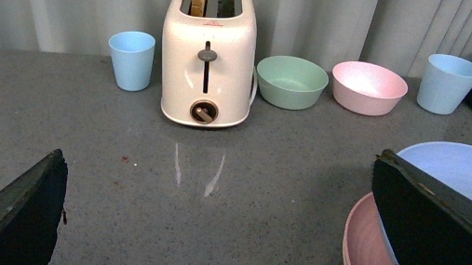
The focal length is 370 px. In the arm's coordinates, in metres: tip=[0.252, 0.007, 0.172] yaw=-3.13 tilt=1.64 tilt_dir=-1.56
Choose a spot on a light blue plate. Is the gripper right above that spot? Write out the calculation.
Light blue plate: at (450, 169)
Spot straight below the gripper: below the picture
Gap right in the picture ≈ 0.295 m
Gap up in the picture ≈ 0.246 m
Picture right, in the arm's axes = (cos(yaw), sin(yaw)) = (cos(-3.13), sin(-3.13)) = (-1.000, -0.012)
Picture up, in the arm's axes = (-sin(yaw), cos(yaw)) = (0.012, -1.000)
Move = gap right · picture right + gap up · picture up = 0.295 · (-1.000, -0.012) + 0.246 · (0.012, -1.000) = (-0.292, -0.250) m
Target = tip + move = (0.252, 0.007) + (-0.292, -0.250) = (-0.040, -0.243) m
Length of the move = √((-0.292)² + (-0.250)²) = 0.384 m
Lined up (within 0.02 m)? 0.384 ≥ 0.02, so no
